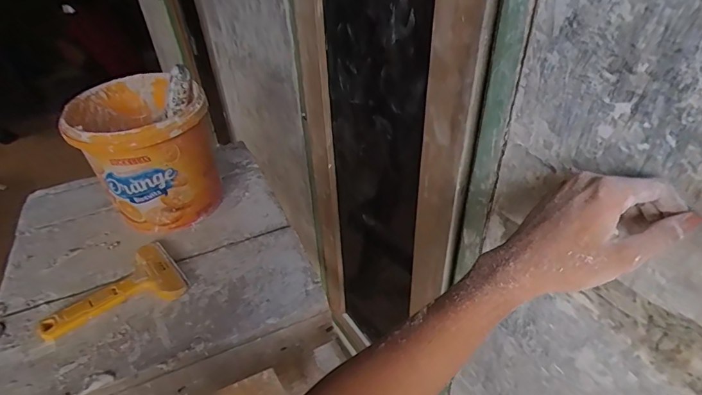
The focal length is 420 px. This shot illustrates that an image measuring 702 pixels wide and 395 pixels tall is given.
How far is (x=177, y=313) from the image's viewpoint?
0.46 m

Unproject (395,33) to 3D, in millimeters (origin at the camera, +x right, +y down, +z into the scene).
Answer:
(56, -204, 524)

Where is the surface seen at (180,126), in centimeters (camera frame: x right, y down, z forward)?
(-19.5, -8.2, 48.2)

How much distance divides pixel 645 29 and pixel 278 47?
0.64 m

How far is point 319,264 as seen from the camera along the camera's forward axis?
1.07m

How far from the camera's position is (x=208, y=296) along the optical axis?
18.78 inches

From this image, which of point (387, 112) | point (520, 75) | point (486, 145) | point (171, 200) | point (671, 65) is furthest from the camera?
point (387, 112)

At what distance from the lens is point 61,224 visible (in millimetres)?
567

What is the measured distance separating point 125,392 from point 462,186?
1.397 ft

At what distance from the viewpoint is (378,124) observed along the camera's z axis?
61.8 centimetres

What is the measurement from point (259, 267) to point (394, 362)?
0.23 metres

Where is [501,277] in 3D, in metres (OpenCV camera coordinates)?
(0.110, 0.059, 0.309)

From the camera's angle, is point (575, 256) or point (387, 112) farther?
point (387, 112)

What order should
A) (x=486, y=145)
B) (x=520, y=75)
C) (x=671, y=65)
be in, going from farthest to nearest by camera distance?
(x=486, y=145), (x=520, y=75), (x=671, y=65)

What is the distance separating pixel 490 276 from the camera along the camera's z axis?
315 mm

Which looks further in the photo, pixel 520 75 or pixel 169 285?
pixel 169 285

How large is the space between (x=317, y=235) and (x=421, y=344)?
0.70 meters

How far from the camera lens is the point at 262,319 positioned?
1.478 ft

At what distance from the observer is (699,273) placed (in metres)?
0.32

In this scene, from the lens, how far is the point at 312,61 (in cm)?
72.0

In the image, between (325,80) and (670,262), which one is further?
(325,80)

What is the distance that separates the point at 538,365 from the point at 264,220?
0.39m

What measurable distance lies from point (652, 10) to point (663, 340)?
27.0 cm
